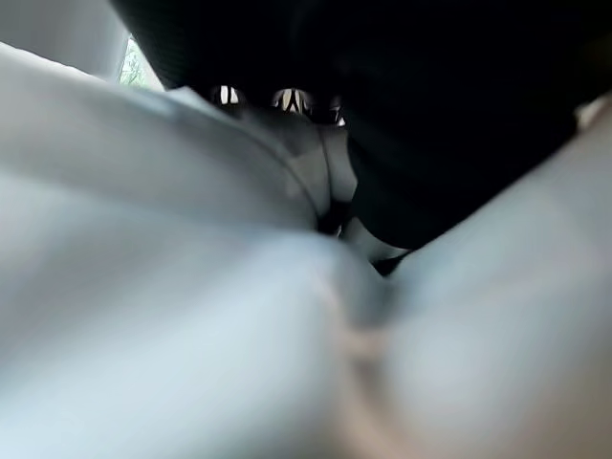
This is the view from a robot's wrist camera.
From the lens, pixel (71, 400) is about 10.1cm away.
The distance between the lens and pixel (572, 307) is 10.6cm.
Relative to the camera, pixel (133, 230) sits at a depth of 15.0cm.
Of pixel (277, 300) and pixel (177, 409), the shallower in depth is pixel (177, 409).
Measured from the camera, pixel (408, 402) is 11.6cm away.
